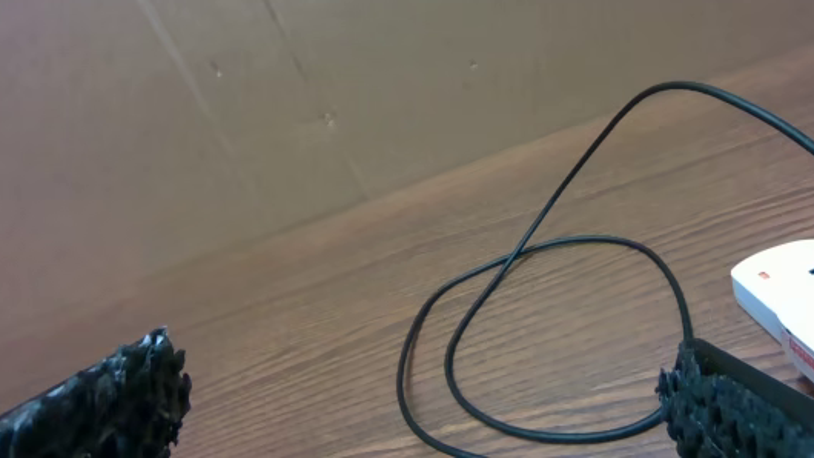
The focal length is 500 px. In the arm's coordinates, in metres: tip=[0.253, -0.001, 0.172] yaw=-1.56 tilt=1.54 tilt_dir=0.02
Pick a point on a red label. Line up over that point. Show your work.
Red label: at (797, 349)
Spot straight below the gripper: below the picture
Offset right in the picture ≈ 0.120 m
Offset up in the picture ≈ 0.103 m
Picture right, in the arm's axes = (cos(yaw), sin(yaw)) = (cos(-1.56), sin(-1.56)) = (0.011, -1.000)
Picture up, in the arm's axes = (-sin(yaw), cos(yaw)) = (1.000, 0.011)
Move = offset right · picture right + offset up · picture up = 0.120 · (0.011, -1.000) + 0.103 · (1.000, 0.011) = (0.104, -0.119) m
New position = tip + move = (0.253, -0.001) + (0.104, -0.119) = (0.357, -0.120) m
Distance to move = √(0.104² + (-0.119)²) = 0.158 m
Lined up before the move (within 0.02 m)? 0.158 ≥ 0.02, so no
